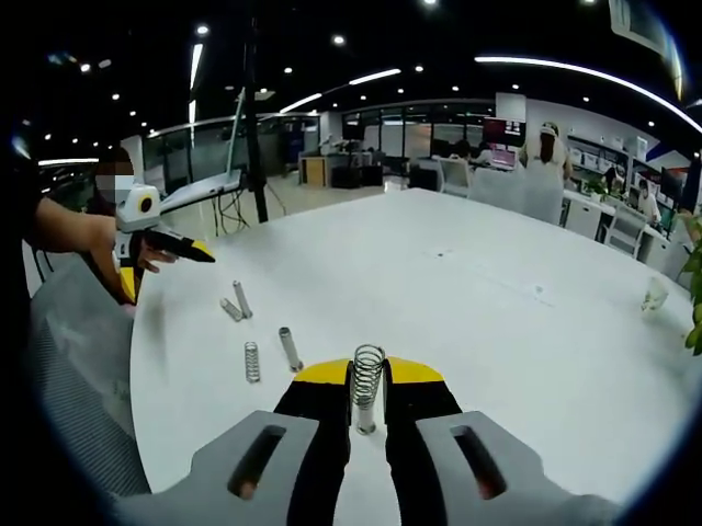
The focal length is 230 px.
What is the true 3D distance from the surface at (202, 147) to the surface at (453, 127) in feet? No need to be exact. 19
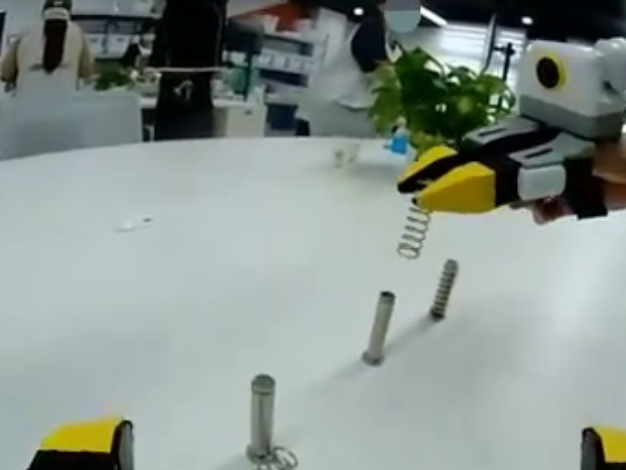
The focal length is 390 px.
What is the true 3D distance from the surface at (463, 79) to the surface at (112, 278) in feet? No need to be exact. 3
